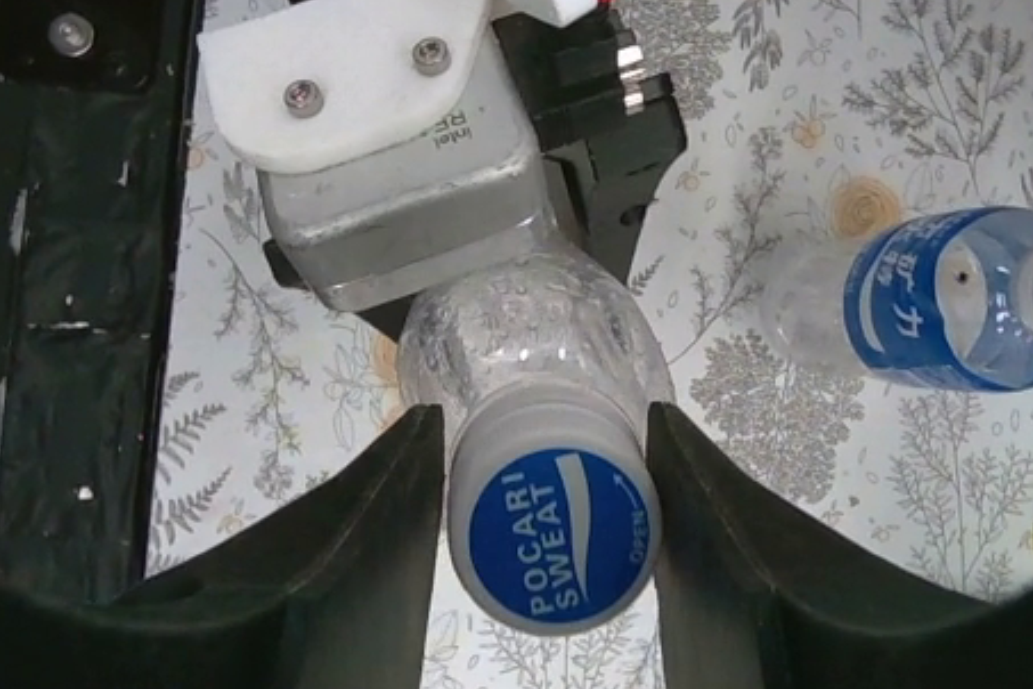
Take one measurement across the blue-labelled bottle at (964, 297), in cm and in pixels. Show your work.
Actual size ≈ 5.9 cm
Endpoints: (964, 211), (964, 388)
Size in the image = 388 − 211 = 177 px
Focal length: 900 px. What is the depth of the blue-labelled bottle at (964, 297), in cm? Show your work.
Depth = focal length × actual size / size in the image = 900 × 5.9 / 177 = 30.0 cm
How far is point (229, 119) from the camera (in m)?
0.132
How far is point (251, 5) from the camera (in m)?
0.425
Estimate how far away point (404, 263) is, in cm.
13.9
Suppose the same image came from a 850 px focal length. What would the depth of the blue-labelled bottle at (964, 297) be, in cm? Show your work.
Depth = focal length × actual size / size in the image = 850 × 5.9 / 177 = 28.3 cm
